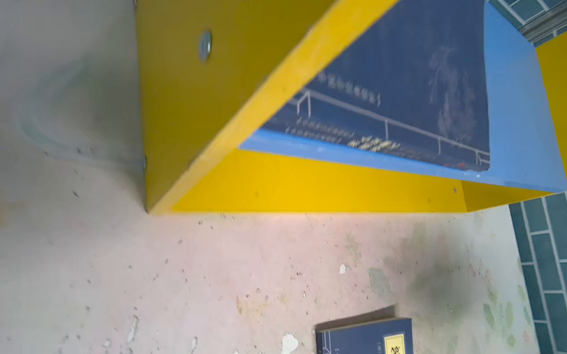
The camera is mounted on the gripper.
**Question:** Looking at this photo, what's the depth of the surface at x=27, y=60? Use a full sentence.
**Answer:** The camera sees the surface at x=27, y=60 at a depth of 22.3 cm.

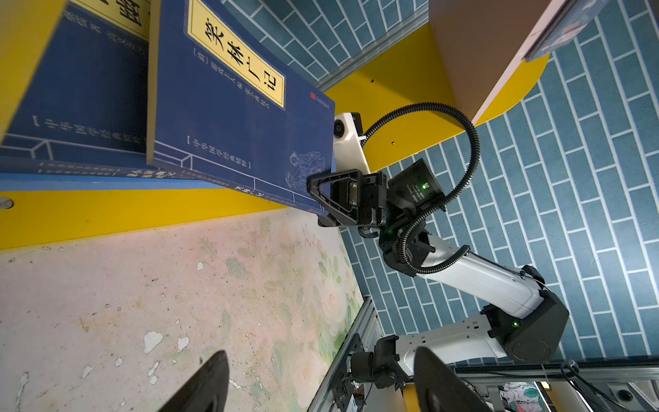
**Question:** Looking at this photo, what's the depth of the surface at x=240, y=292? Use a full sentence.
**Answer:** The camera sees the surface at x=240, y=292 at a depth of 38.0 cm.

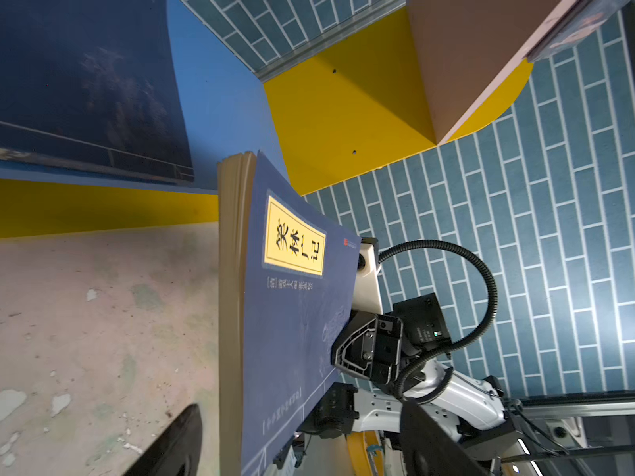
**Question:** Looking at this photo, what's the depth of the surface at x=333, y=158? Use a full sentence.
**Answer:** The camera sees the surface at x=333, y=158 at a depth of 48.8 cm.

